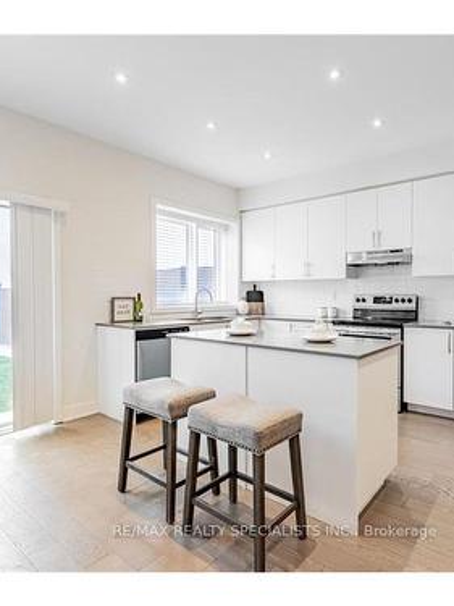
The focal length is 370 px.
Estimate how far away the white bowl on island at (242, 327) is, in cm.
263.5
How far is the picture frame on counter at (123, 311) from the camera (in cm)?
395.1
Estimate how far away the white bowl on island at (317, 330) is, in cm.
224.0
